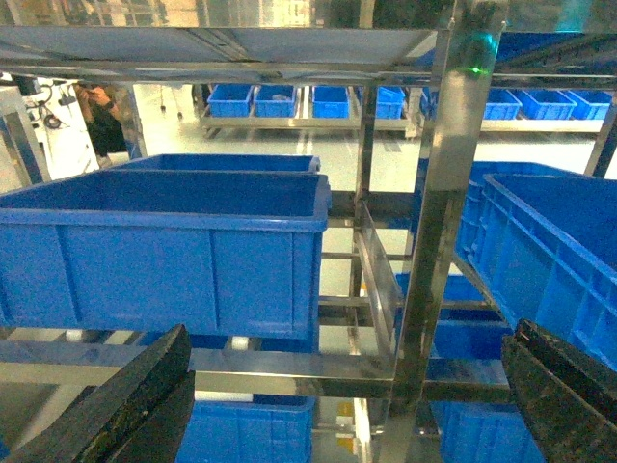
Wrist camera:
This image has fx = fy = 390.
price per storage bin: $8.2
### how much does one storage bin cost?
one storage bin costs $8.2.

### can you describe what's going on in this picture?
a metal rack holds several big bins, with more of them in the background. two dark gripper fingers poke in from the bottom corners. it looks like some kind of storage area.

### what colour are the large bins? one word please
blue

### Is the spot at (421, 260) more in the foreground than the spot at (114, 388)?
No.

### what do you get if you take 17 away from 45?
it's 28

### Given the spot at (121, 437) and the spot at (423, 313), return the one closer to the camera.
spot at (121, 437)

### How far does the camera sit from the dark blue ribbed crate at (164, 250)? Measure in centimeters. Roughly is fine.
48

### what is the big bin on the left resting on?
a metal rack

